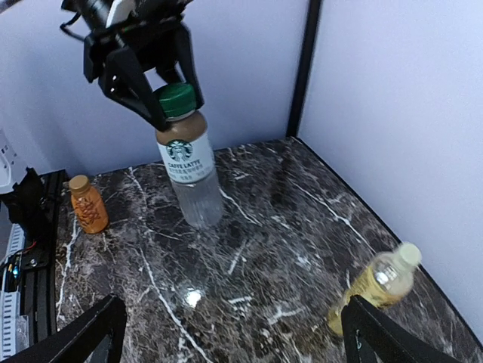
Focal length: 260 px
- Taking the point where the gripper's fingers meet when closed as the origin, give the x, y, z location of the yellow-labelled bottle in meters along the camera axes, x right, y up, z backward.
= (0.169, -0.065, -0.155)
- Estimate the position of the white label with respect to the gripper's fingertips: three numbers x, y, z in meters, camera axes x right, y up, z backward.
= (-0.044, 0.072, -0.150)
